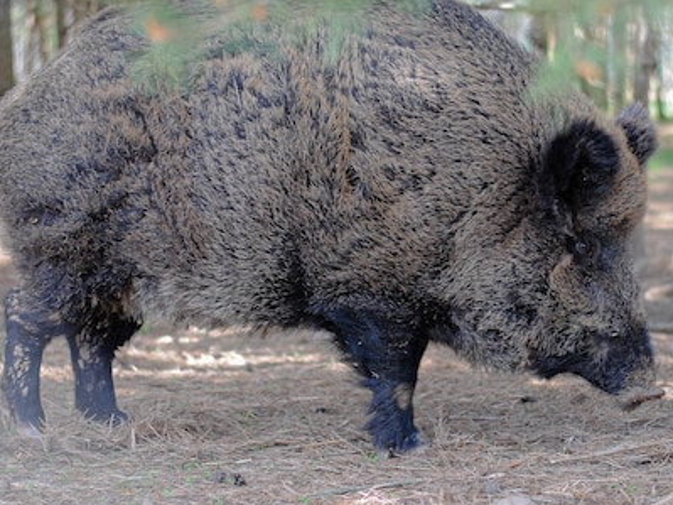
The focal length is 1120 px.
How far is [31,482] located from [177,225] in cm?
139

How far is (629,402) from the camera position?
535 cm

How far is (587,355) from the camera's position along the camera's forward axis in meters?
5.41

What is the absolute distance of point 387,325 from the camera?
17.7 ft

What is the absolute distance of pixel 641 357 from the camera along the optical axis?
17.6 feet

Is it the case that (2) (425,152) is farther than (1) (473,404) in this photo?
No

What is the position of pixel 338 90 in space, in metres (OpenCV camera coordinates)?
(0.01, -0.76, 5.33)

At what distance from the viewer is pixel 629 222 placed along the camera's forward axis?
541 centimetres

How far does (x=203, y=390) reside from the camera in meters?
6.72

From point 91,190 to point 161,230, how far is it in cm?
38

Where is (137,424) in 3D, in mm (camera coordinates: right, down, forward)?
(-1012, 876, 5750)

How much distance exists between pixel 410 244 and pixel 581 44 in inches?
90.6

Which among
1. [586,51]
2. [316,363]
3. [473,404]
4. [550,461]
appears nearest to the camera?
[586,51]

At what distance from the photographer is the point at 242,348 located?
8.12 m

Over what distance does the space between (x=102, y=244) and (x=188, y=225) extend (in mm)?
448

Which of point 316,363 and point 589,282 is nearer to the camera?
point 589,282

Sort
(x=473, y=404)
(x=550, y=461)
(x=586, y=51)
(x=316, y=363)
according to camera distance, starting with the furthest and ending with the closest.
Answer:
(x=316, y=363) → (x=473, y=404) → (x=550, y=461) → (x=586, y=51)

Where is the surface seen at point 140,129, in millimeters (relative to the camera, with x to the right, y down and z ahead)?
(-939, -591, 5476)

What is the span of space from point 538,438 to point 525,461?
1.95 ft

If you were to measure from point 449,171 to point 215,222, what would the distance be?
3.80ft

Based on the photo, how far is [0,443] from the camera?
5.49m

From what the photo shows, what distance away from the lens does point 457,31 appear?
5475 millimetres

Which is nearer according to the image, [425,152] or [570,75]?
[570,75]
